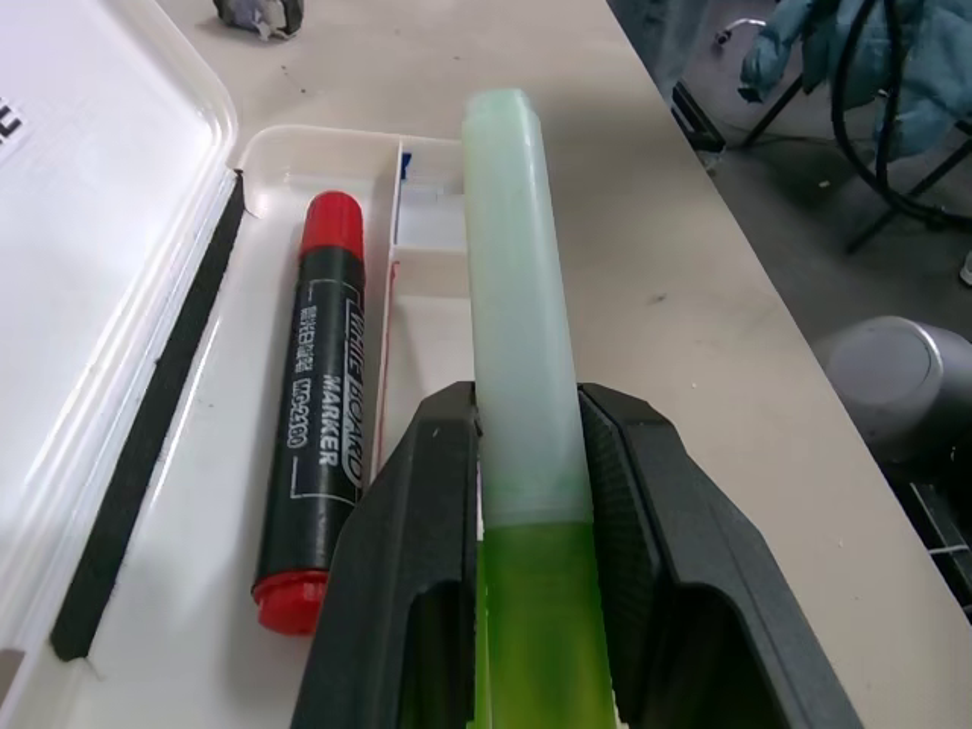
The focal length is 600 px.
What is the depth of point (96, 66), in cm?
14.5
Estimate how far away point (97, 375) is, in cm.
12.2
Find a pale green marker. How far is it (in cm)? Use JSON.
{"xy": [517, 350], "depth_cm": 9.2}
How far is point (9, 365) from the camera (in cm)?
10.6
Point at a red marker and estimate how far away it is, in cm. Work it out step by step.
Location: (310, 454)
Endpoints: (281, 408), (360, 419)
Span in pixels = sqrt((360 - 281)^2 + (419 - 408)^2) = 80 px
Physical span: about 1.7 cm
Distance from the camera = focal length * physical span / span in pixels = 600 * 1.7 / 80 = 12.8 cm
